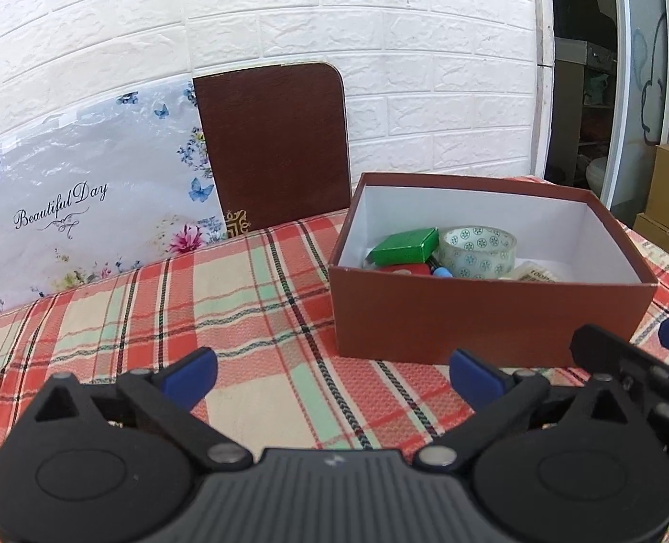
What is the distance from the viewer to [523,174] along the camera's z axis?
68.1 cm

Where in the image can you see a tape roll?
(479, 251)

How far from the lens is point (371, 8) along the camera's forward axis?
1.366 feet

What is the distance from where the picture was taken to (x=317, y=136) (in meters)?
0.47

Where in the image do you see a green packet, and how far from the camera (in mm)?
(405,247), 351 mm

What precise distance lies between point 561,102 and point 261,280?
199.9 cm

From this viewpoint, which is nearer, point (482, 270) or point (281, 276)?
point (482, 270)

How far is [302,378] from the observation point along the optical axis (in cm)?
28.7

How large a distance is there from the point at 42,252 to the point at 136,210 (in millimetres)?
167

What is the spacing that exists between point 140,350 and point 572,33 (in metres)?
2.21

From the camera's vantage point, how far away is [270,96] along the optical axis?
42.4 cm

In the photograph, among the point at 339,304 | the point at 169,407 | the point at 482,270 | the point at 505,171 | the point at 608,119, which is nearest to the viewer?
the point at 169,407

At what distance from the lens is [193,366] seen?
0.11m

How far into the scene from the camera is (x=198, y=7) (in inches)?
13.35

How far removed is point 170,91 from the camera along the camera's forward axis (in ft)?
1.22

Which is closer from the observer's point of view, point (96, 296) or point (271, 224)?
point (96, 296)

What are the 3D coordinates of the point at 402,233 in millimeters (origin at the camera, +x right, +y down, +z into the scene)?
(77, -43, 399)

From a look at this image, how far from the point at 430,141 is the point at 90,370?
1.936ft

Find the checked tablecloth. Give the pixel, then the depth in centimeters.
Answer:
(247,294), 37.9 centimeters

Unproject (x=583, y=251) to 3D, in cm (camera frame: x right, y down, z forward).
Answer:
(28.3, -2.2, 33.5)
